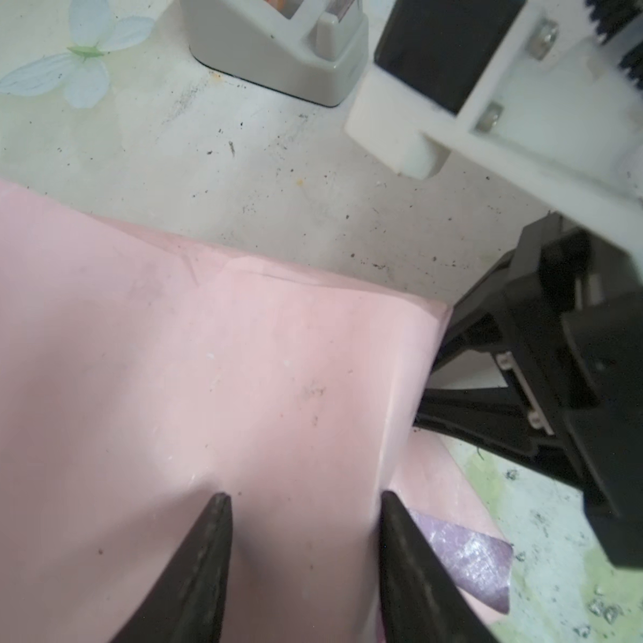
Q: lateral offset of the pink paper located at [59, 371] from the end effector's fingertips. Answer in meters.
0.074 meters left
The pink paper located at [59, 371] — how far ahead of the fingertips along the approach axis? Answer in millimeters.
Around 31 millimeters
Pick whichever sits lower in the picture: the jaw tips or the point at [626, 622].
The point at [626, 622]
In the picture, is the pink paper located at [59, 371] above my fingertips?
Yes
